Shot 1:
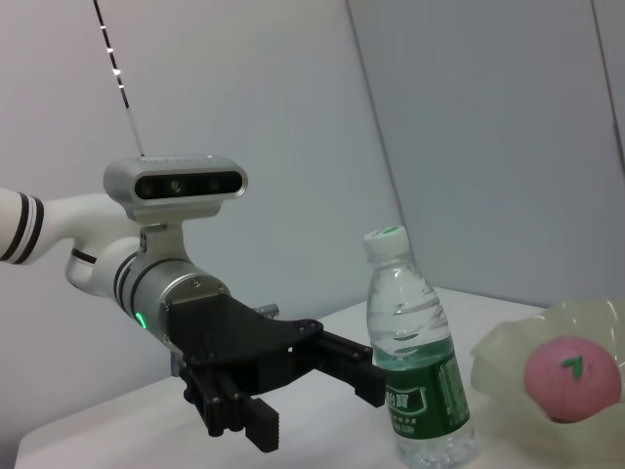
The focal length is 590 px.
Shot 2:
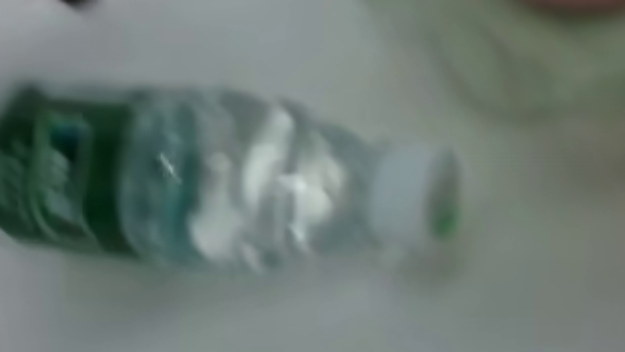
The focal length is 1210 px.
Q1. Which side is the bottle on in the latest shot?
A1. left

